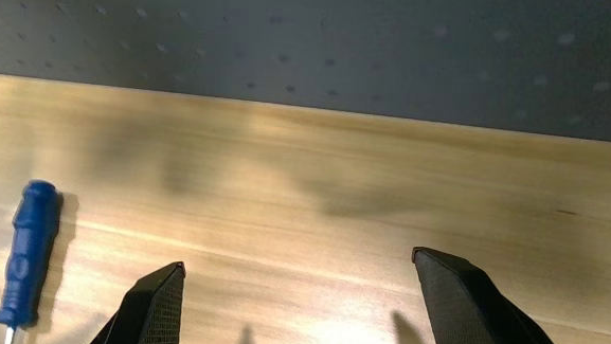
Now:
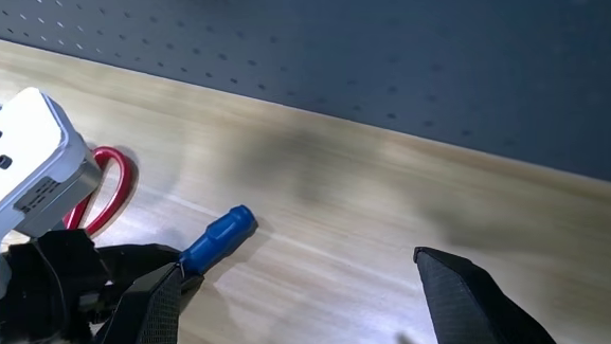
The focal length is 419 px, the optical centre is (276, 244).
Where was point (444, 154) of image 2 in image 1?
[312, 119]
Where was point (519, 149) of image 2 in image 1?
[385, 102]
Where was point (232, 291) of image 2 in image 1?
[98, 306]
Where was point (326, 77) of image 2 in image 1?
[164, 46]
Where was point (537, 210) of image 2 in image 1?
[413, 165]
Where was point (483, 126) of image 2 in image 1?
[341, 80]
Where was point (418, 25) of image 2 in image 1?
out of view
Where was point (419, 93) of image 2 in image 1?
[264, 50]
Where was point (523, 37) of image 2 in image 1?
out of view
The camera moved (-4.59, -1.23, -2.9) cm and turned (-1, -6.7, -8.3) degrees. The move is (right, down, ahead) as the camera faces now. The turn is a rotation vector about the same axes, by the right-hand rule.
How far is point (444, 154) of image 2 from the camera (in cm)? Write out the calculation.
In image 1: (312, 119)
Lens distortion: small
With the camera's turn undone = (312, 119) rotated by (1, 6.7, 8.3) degrees = (381, 119)
Shift in x = 381 − 444 = -63 px
Pixels from centre = 381 − 276 = 105 px
Depth = (focal length × move right − pixels from centre × move ahead) ÷ shift = (419 × (-4.59) − 105 × (-2.9)) ÷ (-63) = (-1923.21 − (-304.5)) ÷ (-63) = -1618.71 ÷ (-63) = 25.7 cm
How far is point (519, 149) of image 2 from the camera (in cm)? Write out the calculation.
In image 1: (385, 102)
Lens distortion: small
With the camera's turn undone = (385, 102) rotated by (1, 6.7, 8.3) degrees = (461, 109)
Shift in x = 461 − 519 = -58 px
Pixels from centre = 461 − 276 = 185 px
Depth = (focal length × move right − pixels from centre × move ahead) ÷ shift = (419 × (-4.59) − 185 × (-2.9)) ÷ (-58) = (-1923.21 − (-536.5)) ÷ (-58) = -1386.71 ÷ (-58) = 23.9 cm
